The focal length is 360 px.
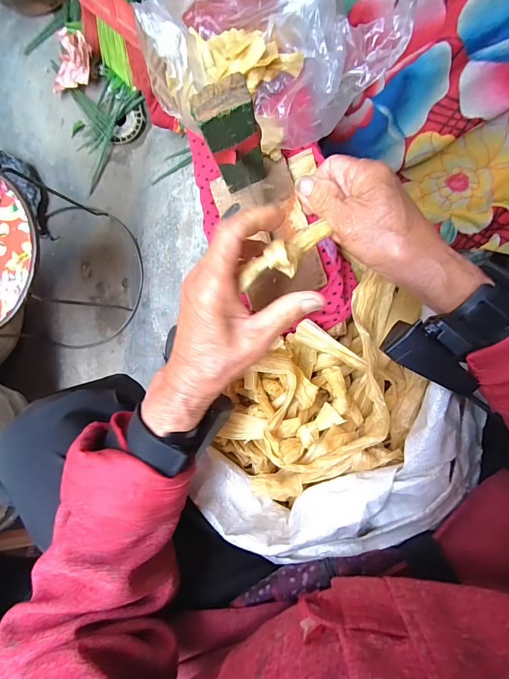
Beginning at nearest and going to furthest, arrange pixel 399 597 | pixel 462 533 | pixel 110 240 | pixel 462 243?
pixel 399 597
pixel 462 533
pixel 462 243
pixel 110 240

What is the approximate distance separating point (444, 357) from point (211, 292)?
0.178 meters

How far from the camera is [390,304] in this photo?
35.1cm

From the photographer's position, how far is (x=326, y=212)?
260mm

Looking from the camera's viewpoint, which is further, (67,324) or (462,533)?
(67,324)

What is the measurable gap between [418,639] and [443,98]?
569 millimetres

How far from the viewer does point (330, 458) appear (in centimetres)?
33.2

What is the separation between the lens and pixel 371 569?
0.308 m

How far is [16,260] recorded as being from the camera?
1.816 feet

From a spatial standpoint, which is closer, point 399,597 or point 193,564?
point 399,597

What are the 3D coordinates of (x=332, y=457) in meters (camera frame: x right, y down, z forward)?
(0.072, 0.110, 0.331)

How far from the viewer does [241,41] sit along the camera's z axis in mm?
328

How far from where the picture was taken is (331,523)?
1.031ft

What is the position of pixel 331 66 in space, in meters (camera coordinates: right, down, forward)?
(0.069, -0.243, 0.319)

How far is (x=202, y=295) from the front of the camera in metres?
0.229

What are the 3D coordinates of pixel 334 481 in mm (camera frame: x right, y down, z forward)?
(77, 135, 340)

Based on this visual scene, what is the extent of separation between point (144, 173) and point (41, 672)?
870mm

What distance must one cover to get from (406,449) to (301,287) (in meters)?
0.174

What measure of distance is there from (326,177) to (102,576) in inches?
12.99

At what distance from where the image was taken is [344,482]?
1.094 feet

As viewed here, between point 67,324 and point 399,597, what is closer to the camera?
point 399,597

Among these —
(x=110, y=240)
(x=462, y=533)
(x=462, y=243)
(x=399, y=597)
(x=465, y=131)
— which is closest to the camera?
(x=399, y=597)

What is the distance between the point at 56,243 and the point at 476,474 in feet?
3.096
